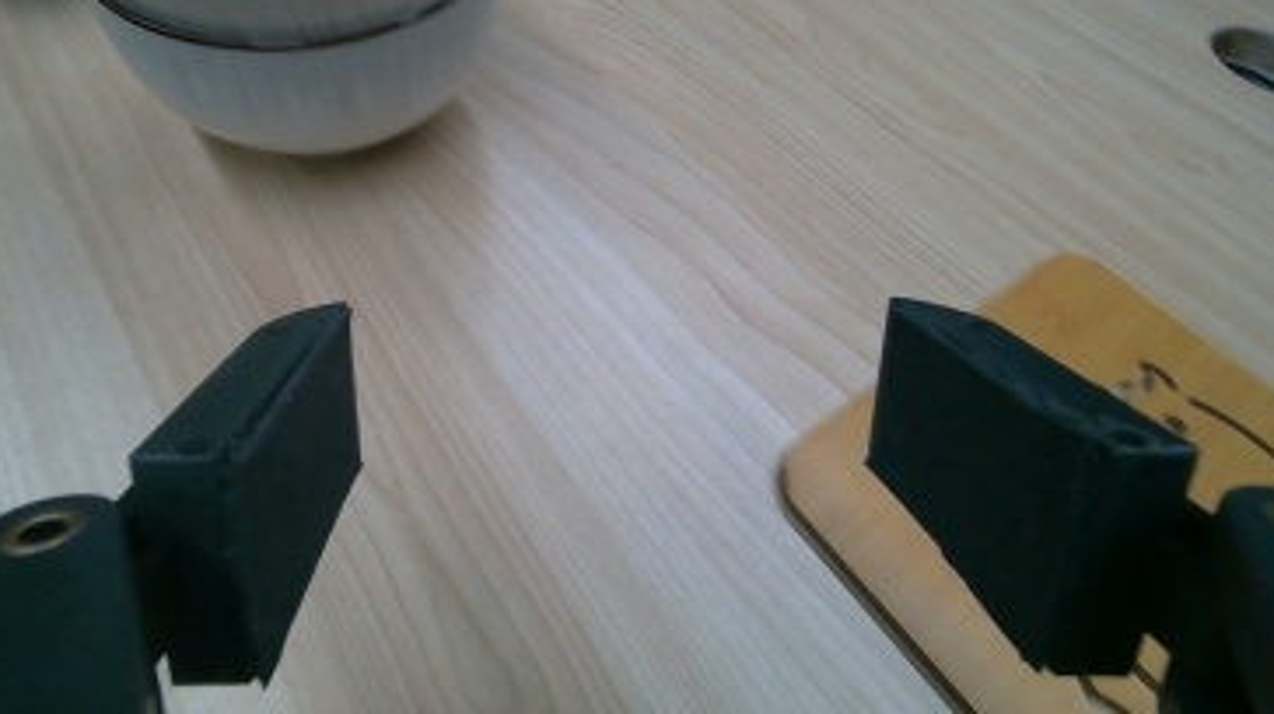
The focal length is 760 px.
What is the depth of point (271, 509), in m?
0.072
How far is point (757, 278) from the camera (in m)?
0.225
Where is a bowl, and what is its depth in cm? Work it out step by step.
Pixel: (327, 96)
Edges: (141, 79), (482, 35)
Apparent size = sqrt((482 - 141)^2 + (79 - 35)^2) = 344 px
True size: about 9.0 cm
Distance from the camera = focal length * true size / apparent size = 760 * 9.0 / 344 = 19.9 cm
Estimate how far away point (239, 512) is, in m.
0.066
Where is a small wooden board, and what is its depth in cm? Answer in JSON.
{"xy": [1076, 313], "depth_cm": 22.3}
